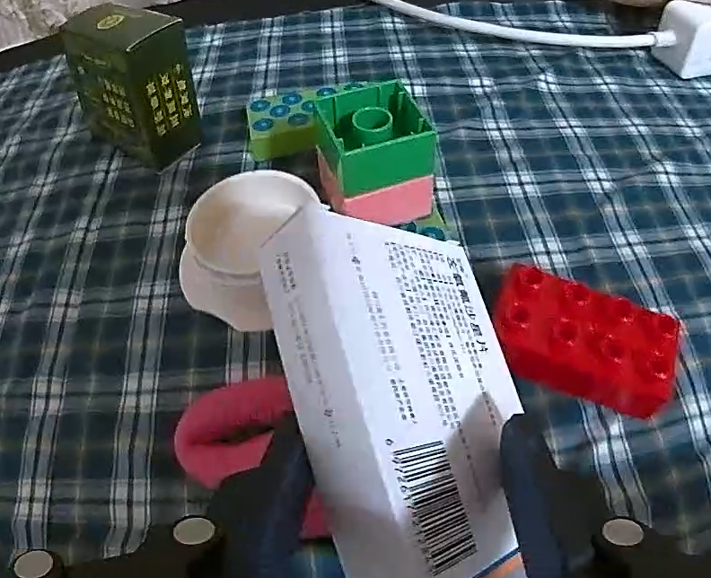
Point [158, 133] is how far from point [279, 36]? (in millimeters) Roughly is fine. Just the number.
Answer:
129
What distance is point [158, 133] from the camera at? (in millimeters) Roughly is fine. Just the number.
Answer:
226
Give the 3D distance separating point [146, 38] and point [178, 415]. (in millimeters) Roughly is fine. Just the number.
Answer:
145
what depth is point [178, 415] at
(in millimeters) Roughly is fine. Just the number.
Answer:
172
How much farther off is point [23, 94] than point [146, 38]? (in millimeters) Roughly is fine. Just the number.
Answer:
106
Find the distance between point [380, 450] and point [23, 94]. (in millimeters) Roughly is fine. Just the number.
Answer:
339
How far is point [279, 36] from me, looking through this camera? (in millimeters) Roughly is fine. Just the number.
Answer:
313
